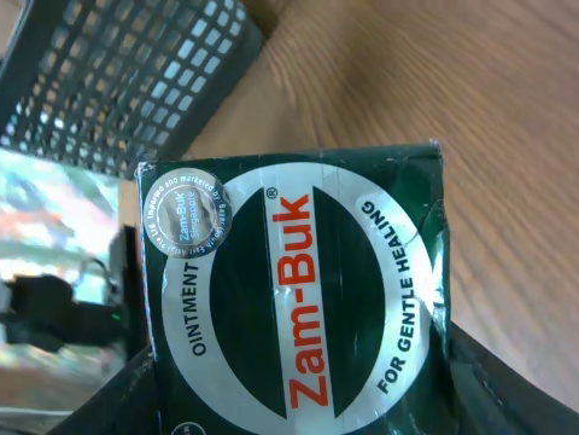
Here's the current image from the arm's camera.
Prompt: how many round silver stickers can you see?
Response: just one

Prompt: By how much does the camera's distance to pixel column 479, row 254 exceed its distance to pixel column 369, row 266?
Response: 19.2 cm

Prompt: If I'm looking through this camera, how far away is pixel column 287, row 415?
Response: 7.6 cm

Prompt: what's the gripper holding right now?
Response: a dark green zam-buk ointment box

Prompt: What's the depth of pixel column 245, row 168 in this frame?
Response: 7.9 cm

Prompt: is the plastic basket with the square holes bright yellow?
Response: no, it's dark grey

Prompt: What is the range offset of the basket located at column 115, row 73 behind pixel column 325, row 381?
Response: 44.8 cm

